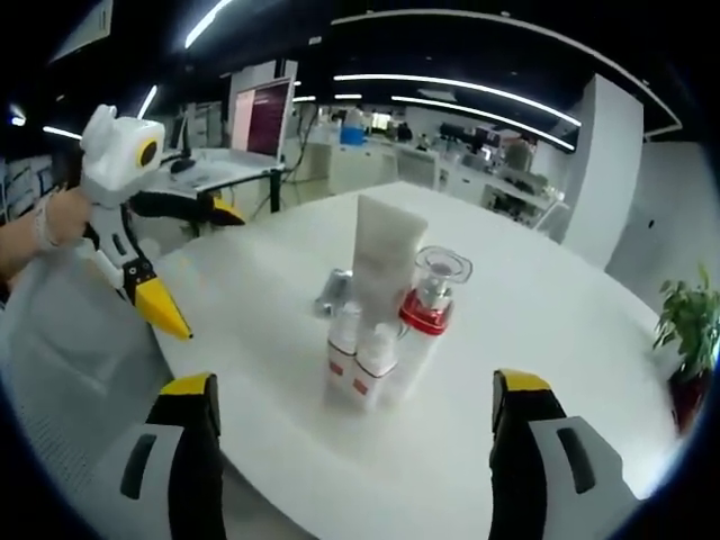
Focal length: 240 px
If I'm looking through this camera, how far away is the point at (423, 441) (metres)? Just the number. 0.19
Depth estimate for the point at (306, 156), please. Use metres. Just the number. 3.40
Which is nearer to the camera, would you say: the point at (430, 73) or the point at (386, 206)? point at (386, 206)
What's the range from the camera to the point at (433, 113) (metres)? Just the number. 4.13
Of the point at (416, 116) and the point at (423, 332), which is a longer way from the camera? point at (416, 116)
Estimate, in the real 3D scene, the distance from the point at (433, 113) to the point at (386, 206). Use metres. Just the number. 5.46
